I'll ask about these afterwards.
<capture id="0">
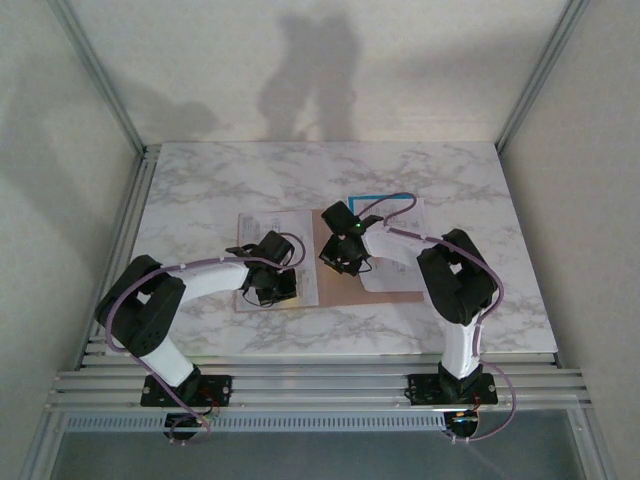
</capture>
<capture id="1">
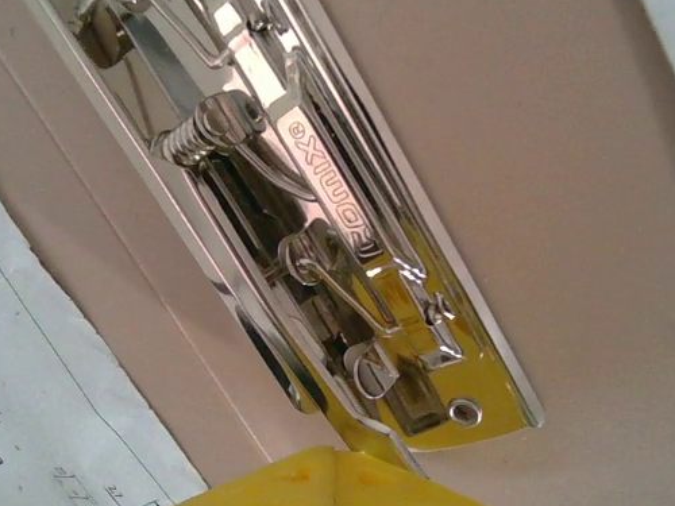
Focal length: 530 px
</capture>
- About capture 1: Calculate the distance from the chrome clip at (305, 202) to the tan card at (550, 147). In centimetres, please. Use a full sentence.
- The 3D distance between the chrome clip at (305, 202) and the tan card at (550, 147) comes to 3.8 centimeters.
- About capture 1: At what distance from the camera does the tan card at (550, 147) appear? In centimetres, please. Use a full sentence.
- The camera's distance to the tan card at (550, 147) comes out to 7.3 centimeters.
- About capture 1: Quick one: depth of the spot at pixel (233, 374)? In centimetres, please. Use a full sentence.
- From where the picture was taken, the spot at pixel (233, 374) is about 11.0 centimeters away.
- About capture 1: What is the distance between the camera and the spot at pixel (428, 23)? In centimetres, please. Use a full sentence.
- The camera is separated from the spot at pixel (428, 23) by 7.2 centimeters.
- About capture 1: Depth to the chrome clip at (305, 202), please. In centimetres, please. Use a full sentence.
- Looking through the camera, the chrome clip at (305, 202) is about 8.8 centimeters away.
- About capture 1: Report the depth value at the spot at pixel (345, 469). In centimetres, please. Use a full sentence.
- The depth of the spot at pixel (345, 469) is 8.1 centimeters.
